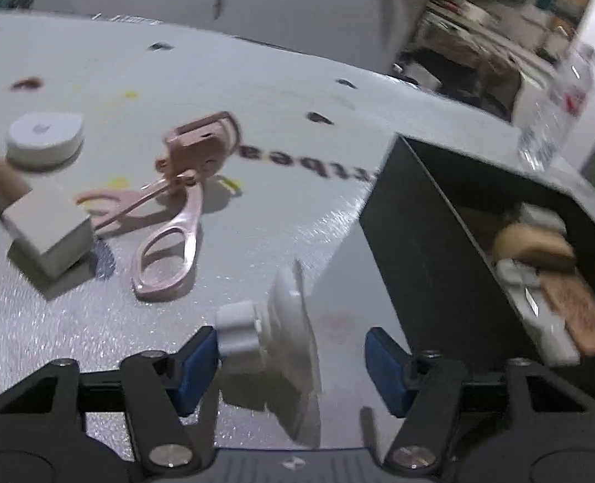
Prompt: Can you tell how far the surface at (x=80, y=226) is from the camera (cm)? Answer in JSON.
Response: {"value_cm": 16.8}

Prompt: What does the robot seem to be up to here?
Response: Picking up a small white object

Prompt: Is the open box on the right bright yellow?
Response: No, it's black.

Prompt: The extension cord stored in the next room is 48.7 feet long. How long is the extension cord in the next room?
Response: 48.7 feet

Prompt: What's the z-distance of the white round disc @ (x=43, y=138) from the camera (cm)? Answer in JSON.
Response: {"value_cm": 21.9}

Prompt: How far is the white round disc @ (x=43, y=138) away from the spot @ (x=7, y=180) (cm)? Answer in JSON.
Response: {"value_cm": 5.4}

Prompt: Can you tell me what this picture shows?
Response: A gripper reaches toward a small white object on a pale, speckled surface, with a pink eyelash curler, other white items and an open black box of objects nearby.

